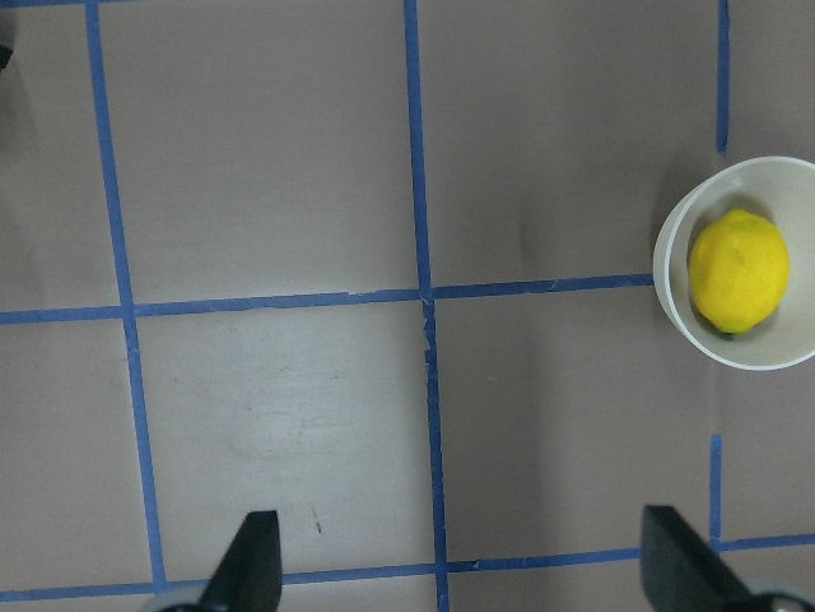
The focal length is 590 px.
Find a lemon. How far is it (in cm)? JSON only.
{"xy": [740, 258], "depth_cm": 42.5}
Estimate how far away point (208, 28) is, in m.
0.447
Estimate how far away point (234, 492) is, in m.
0.496
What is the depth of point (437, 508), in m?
0.504
